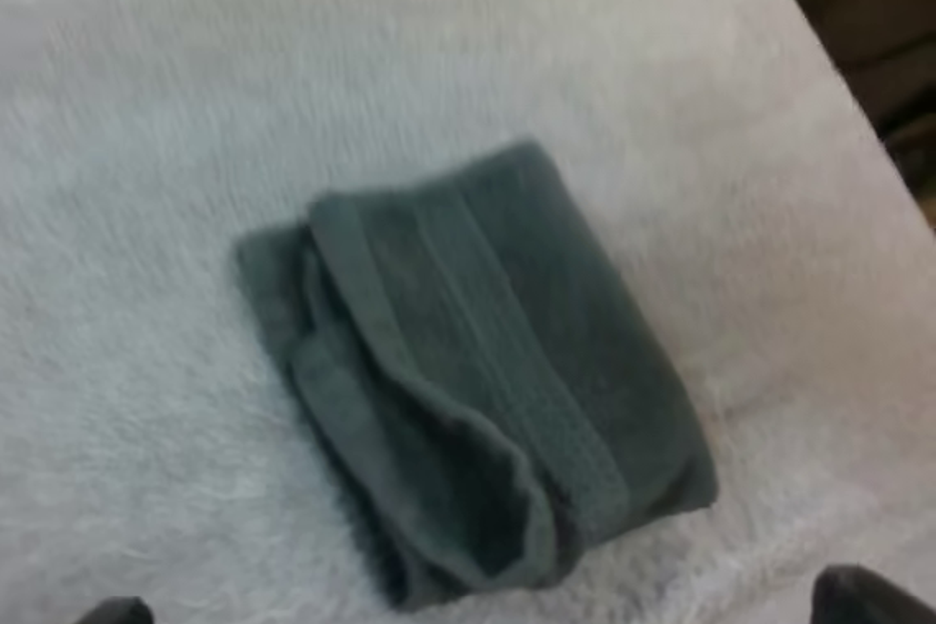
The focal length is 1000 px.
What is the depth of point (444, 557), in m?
0.32
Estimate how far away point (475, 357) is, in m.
0.36
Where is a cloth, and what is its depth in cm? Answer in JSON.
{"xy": [481, 371], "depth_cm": 36.3}
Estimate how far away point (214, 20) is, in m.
0.38
